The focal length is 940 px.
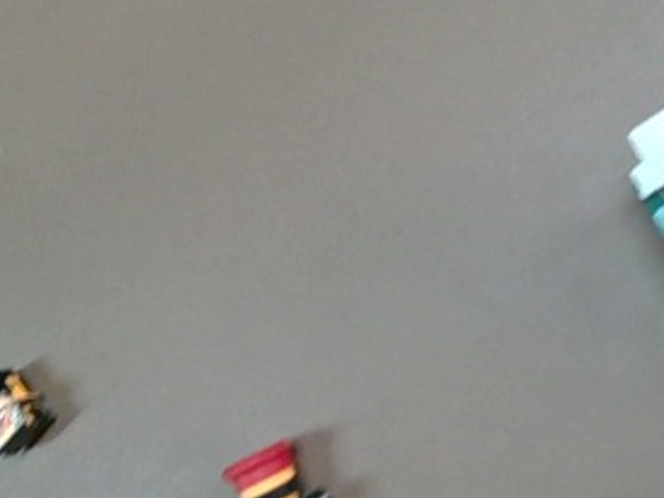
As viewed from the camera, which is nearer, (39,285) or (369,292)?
(369,292)

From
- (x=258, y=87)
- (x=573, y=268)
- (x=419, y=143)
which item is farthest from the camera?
(x=258, y=87)

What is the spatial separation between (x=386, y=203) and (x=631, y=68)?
136 mm

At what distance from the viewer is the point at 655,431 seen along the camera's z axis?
16.39 inches

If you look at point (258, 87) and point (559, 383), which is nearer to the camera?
point (559, 383)

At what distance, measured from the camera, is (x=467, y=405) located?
45.5cm

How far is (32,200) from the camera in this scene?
0.574 metres

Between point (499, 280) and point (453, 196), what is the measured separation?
0.048 m

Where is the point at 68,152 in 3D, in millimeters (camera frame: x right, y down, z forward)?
(-154, -56, 564)

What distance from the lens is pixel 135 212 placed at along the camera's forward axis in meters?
0.542

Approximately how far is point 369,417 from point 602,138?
0.593 ft

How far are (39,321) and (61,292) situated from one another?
0.024 m

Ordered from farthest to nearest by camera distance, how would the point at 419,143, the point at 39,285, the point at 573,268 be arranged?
the point at 39,285, the point at 419,143, the point at 573,268

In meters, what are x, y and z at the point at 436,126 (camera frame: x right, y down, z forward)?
(0.053, -0.061, 0.468)

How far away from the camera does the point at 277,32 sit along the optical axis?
20.02 inches

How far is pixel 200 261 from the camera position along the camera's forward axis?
1.714ft

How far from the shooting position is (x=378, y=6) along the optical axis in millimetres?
484

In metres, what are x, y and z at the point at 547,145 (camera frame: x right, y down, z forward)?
(0.104, -0.049, 0.444)

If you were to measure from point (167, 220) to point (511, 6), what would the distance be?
0.221m

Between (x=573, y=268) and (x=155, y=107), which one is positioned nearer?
(x=573, y=268)

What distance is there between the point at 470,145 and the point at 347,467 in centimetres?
17.6

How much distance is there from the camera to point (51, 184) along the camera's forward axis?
0.568 meters

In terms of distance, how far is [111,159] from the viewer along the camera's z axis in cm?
55.0
